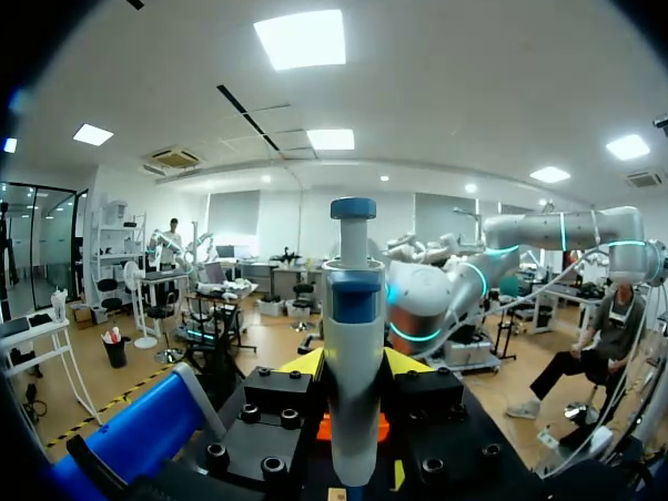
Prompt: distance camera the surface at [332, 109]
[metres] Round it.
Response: 2.20

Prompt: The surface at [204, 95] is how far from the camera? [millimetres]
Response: 1688

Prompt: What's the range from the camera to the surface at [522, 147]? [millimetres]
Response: 2169

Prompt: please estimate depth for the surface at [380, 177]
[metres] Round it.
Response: 4.38

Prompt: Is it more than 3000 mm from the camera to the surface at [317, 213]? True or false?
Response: true

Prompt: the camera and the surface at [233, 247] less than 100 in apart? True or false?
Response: false

